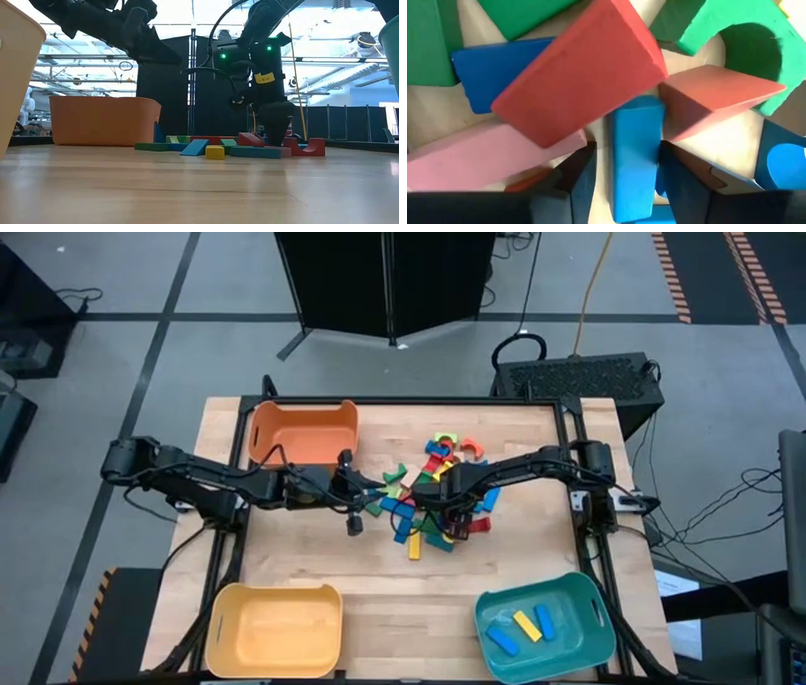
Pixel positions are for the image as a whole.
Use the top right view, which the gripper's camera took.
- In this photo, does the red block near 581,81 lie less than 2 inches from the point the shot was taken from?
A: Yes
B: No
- B
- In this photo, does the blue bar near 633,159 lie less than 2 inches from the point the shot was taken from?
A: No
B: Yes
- A
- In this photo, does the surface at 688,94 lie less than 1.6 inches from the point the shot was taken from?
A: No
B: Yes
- A
